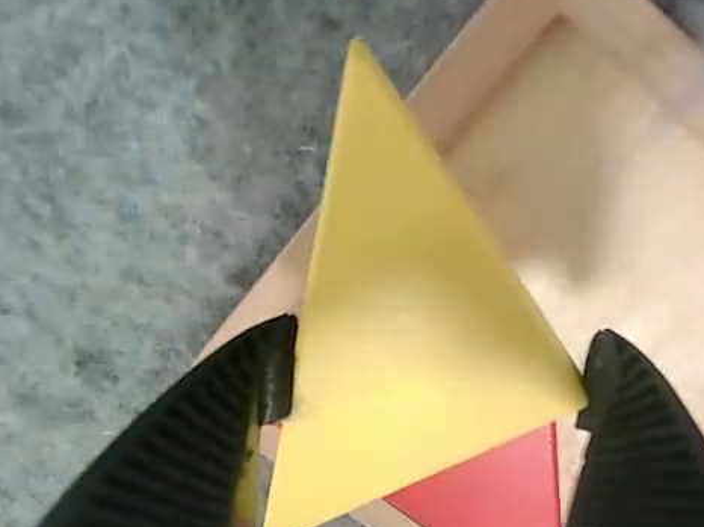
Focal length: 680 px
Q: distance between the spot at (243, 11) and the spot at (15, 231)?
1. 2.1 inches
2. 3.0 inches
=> 2. 3.0 inches
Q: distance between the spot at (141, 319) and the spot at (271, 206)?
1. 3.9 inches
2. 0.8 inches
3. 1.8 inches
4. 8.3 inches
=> 3. 1.8 inches
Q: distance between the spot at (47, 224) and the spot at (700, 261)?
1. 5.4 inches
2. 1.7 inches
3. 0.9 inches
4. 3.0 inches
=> 1. 5.4 inches
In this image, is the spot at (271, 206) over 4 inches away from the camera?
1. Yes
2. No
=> 1. Yes
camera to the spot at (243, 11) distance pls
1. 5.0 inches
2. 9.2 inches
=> 1. 5.0 inches
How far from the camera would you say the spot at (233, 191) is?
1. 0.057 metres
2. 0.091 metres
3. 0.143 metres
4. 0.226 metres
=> 3. 0.143 metres
